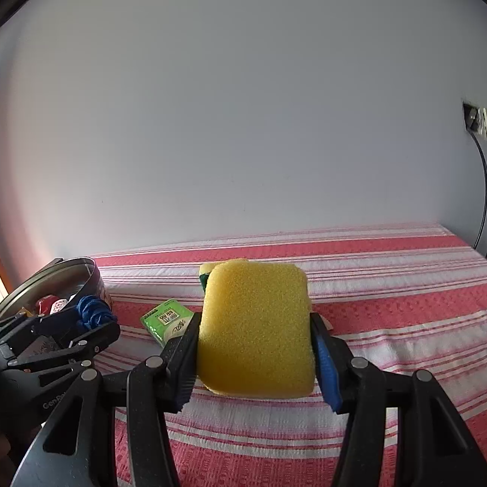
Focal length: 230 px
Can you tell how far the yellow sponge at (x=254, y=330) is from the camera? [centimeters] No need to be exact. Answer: approx. 10 cm
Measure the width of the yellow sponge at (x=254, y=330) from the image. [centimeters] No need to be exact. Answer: approx. 5 cm
